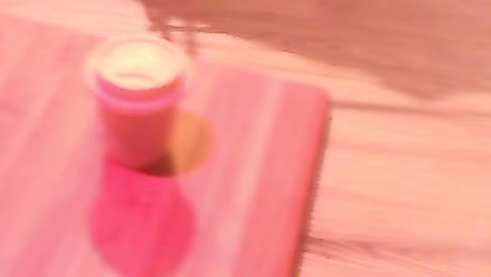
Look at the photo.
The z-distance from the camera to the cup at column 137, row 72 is 9.8in.
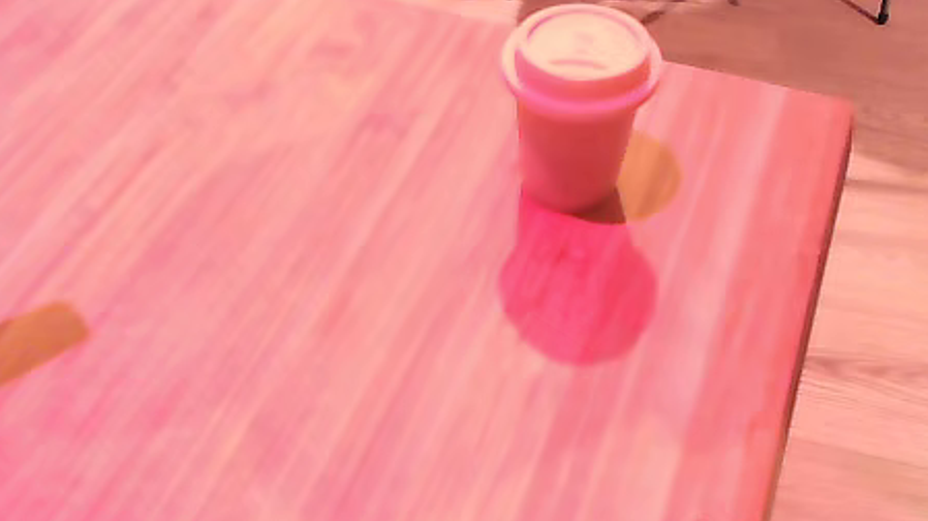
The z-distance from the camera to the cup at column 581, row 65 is 8.2in.
